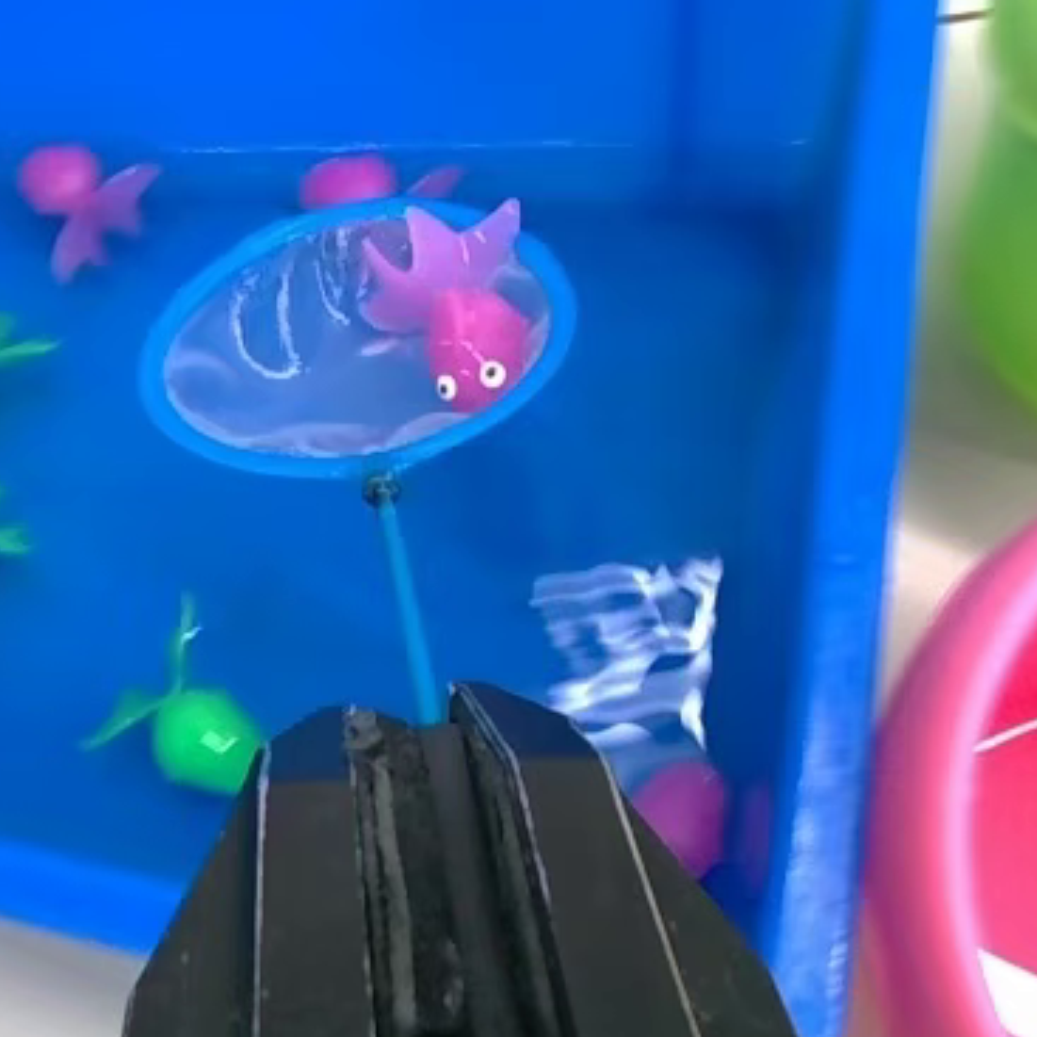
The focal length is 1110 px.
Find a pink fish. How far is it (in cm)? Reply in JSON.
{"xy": [478, 334], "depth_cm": 19.3}
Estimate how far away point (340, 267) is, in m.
0.20
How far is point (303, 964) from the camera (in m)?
0.06
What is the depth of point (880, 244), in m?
0.16
